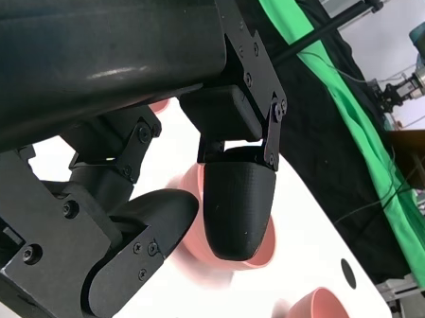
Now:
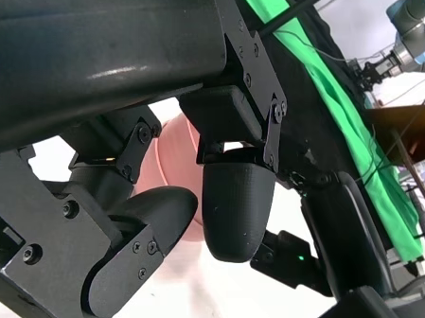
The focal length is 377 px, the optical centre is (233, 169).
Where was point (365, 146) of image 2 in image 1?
[385, 168]
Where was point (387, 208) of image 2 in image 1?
[406, 233]
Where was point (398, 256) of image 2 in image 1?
[416, 282]
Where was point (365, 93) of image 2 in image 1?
[385, 114]
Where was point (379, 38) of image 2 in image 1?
[400, 60]
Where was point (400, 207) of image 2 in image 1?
[419, 232]
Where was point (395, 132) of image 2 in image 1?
[415, 155]
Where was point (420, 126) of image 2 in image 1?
out of view
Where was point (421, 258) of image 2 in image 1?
out of view
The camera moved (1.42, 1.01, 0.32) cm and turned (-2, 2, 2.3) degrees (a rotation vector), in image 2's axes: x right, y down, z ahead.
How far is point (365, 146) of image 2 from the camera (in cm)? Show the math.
Same point in image 1: (385, 168)
Lens distortion: small
Corrected for the turn = (385, 168) rotated by (2, -2, -2.3) degrees = (370, 149)
Parallax in x = 370 − 365 = 5 px, too small to triangulate
Depth by eye ≈ 100.9 cm
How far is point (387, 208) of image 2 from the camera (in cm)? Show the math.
Same point in image 1: (406, 233)
Lens distortion: small
Corrected for the turn = (406, 233) rotated by (2, -2, -2.3) degrees = (392, 212)
Parallax in x = 392 − 387 = 5 px, too small to triangulate
Depth by eye ≈ 103.4 cm
